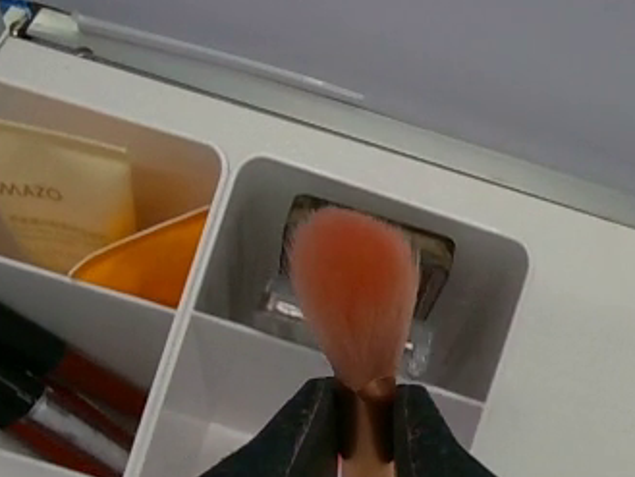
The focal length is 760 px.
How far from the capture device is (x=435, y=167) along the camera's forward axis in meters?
0.409

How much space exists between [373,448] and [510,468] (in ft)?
0.697

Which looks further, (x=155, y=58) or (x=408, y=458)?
(x=155, y=58)

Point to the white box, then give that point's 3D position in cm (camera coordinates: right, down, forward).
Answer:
[504,302], at (5.9, 2.0, 23.2)

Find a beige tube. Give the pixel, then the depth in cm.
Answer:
(37, 186), 23.7 cm

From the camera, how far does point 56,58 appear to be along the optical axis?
1.393ft

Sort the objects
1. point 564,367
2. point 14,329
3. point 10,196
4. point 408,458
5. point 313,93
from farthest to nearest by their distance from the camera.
1. point 313,93
2. point 564,367
3. point 14,329
4. point 10,196
5. point 408,458

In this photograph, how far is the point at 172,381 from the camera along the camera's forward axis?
230 millimetres

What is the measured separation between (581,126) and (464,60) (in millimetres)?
74

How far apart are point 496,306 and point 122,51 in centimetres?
29.9

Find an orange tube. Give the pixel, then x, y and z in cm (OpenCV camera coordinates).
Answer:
(149, 253), at (-5.2, 0.5, 24.1)

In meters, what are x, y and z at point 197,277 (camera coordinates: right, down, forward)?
(-0.035, 0.012, 0.228)

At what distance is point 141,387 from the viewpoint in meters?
0.298

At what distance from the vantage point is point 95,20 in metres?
0.452

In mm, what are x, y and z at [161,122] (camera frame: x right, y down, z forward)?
(-80, -59, 408)

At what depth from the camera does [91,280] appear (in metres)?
0.237

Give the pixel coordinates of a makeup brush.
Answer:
(352, 292)

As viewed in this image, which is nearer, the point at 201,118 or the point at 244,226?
the point at 244,226

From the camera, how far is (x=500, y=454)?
32.8 cm

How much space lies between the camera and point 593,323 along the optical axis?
36.5cm

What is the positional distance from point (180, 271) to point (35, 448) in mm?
93
